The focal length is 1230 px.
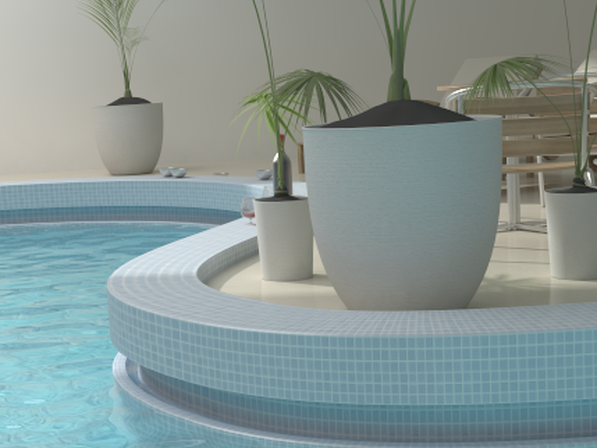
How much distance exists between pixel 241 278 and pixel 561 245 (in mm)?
1268

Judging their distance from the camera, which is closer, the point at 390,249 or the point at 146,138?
the point at 390,249

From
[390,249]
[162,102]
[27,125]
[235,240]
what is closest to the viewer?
[390,249]

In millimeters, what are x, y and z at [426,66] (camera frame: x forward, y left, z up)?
(12621, -1258, 1573)

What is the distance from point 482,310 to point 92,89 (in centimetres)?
894

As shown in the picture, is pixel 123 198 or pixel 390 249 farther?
pixel 123 198

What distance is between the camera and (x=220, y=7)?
12306 millimetres

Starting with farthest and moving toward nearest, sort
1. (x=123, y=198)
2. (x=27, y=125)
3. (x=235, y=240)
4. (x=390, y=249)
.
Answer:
1. (x=27, y=125)
2. (x=123, y=198)
3. (x=235, y=240)
4. (x=390, y=249)

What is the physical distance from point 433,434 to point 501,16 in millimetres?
9516

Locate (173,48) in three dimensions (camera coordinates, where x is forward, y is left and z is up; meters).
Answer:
(12.30, 1.25, 1.76)

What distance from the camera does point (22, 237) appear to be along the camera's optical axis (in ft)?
29.8

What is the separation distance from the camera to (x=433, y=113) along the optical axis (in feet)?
13.6

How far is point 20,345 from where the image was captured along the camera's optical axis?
5.20 metres

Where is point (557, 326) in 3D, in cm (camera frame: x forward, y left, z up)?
(358, -72, -29)

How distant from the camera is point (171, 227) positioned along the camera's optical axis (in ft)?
30.4

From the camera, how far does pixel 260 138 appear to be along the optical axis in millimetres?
12504

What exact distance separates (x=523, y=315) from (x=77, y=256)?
465cm

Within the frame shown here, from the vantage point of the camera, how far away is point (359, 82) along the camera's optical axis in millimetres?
12563

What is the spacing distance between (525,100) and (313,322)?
197cm

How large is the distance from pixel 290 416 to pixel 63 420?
776 mm

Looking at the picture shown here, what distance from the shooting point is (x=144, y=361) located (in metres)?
4.14

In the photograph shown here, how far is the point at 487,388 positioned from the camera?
3.54 m

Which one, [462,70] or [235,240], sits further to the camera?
[462,70]
